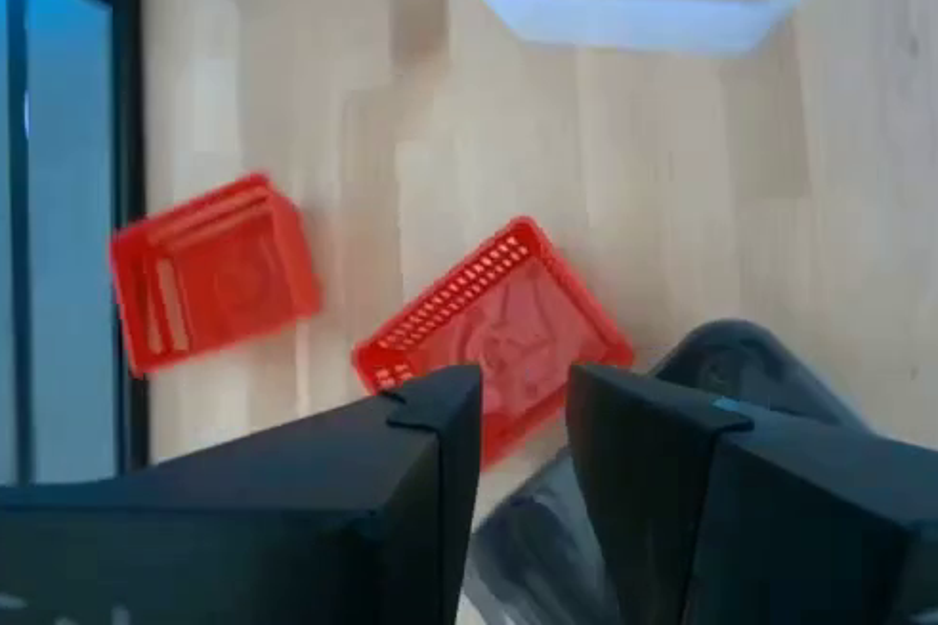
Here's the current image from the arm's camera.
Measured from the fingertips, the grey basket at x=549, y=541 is 27 centimeters away.
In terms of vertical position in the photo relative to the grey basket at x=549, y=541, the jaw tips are further up.
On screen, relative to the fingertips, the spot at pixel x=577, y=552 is lower.
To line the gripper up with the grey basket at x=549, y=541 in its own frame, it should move 3 centimeters to the right and 20 centimeters down.
